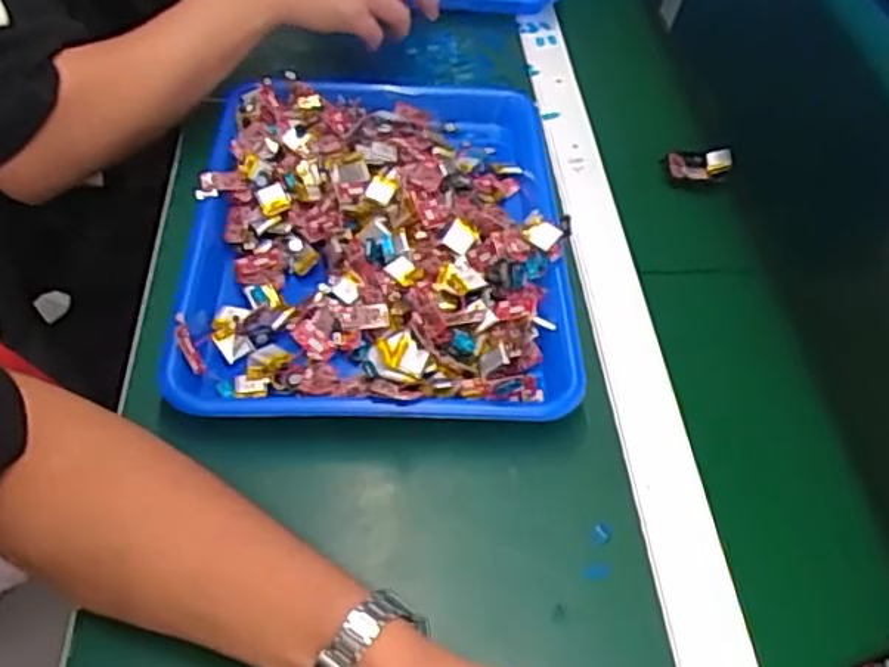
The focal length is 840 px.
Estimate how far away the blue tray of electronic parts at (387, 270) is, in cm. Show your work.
Opposite edges: (160, 362), (583, 362)
Real size ≈ 29.8 cm
Size in pixels = 583 - 160 = 423 px
Distance = focal length * real size / size in pixels = 840 * 29.8 / 423 = 59.2 cm
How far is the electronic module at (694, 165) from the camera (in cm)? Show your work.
Opposite edges: (665, 168), (733, 163)
Real size ≈ 5.6 cm
Size in pixels = sqrt((733 - 665)^2 + (168 - 163)^2) = 68 px
Distance = focal length * real size / size in pixels = 840 * 5.6 / 68 = 69.2 cm
